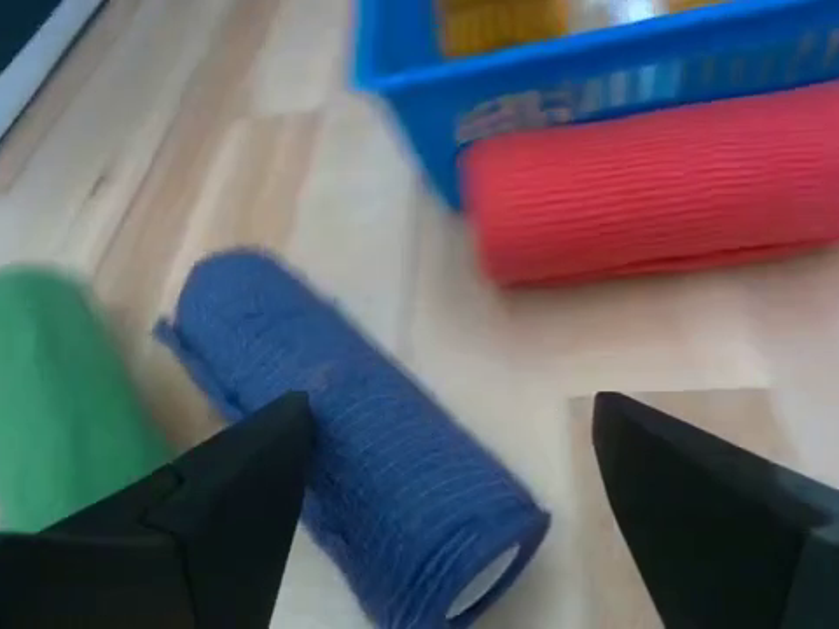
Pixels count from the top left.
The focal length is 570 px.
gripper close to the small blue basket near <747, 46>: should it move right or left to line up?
right
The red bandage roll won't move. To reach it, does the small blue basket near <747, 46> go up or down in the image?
down
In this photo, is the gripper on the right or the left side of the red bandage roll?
left
